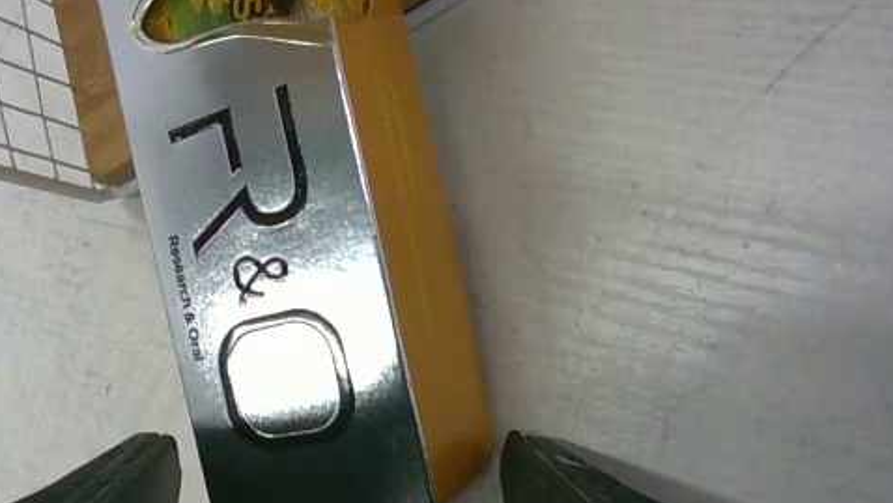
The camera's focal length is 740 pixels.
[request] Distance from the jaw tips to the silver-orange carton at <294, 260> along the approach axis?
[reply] 1.0 centimeters
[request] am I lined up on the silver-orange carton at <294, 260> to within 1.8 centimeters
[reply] no
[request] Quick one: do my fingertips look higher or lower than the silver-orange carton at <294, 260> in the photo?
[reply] lower
